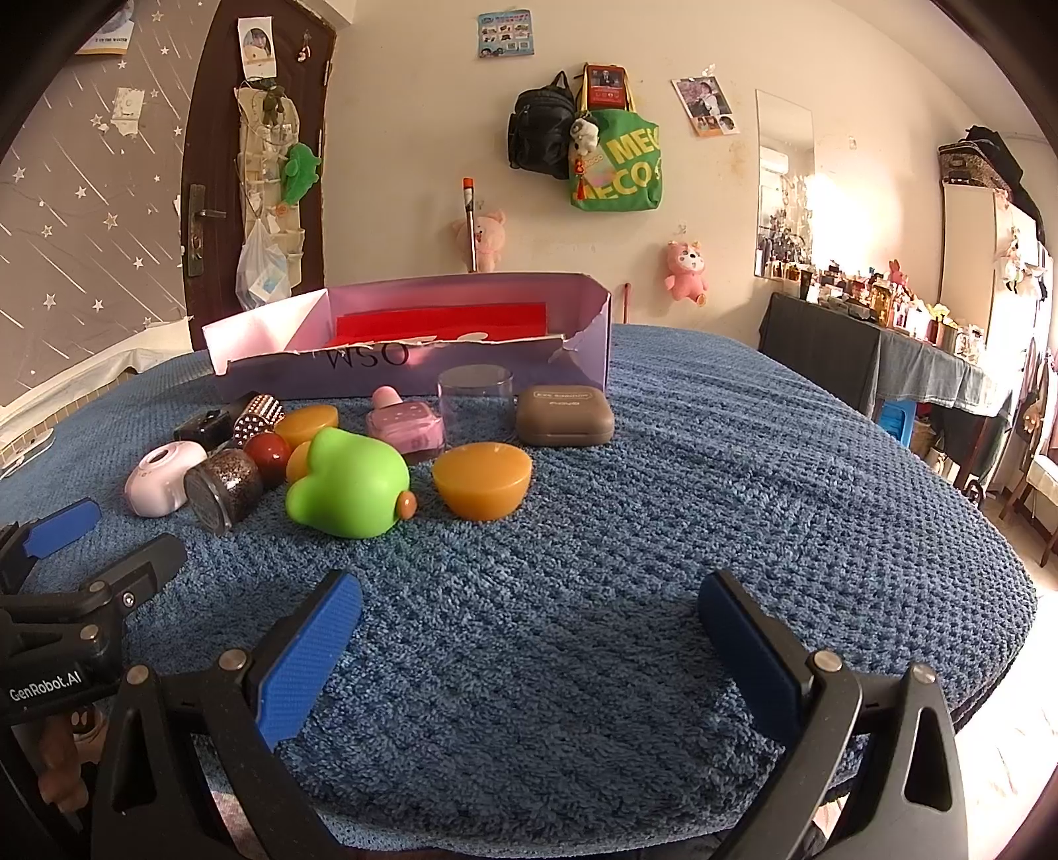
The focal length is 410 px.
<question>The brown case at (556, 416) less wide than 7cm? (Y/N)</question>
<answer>Y</answer>
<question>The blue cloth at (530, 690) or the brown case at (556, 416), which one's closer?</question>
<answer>the blue cloth</answer>
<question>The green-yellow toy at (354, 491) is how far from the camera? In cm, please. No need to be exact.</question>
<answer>about 12cm</answer>
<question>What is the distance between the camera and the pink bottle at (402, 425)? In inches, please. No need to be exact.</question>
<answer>about 7in</answer>
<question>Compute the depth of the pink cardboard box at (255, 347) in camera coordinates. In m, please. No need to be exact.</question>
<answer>about 0.31m</answer>
